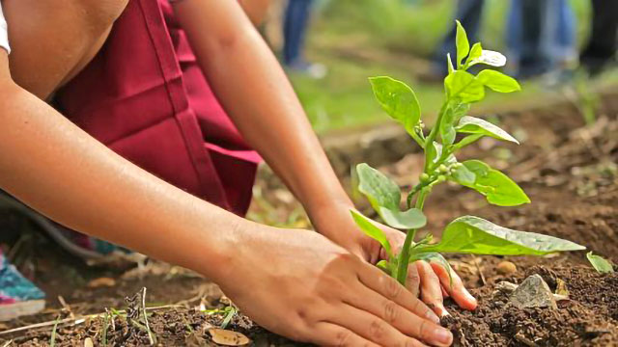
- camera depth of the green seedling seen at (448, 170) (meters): 1.076
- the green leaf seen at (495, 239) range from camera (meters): 1.068
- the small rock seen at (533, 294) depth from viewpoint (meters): 1.169
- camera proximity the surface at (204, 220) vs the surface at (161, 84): surface at (204, 220)
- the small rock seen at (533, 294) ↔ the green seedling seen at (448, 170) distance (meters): 0.165
